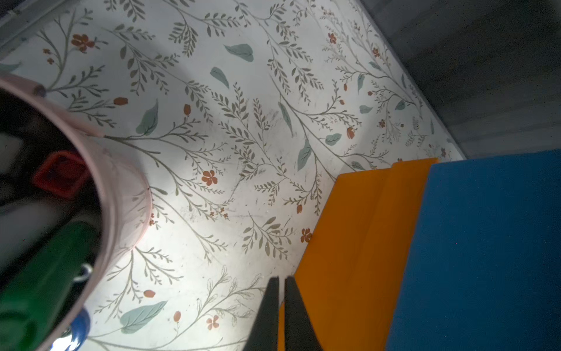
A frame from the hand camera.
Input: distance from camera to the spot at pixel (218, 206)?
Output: 194 millimetres
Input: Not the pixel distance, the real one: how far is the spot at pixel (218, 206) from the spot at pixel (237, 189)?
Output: 24 millimetres
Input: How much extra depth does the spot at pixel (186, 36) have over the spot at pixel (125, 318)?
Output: 35 millimetres
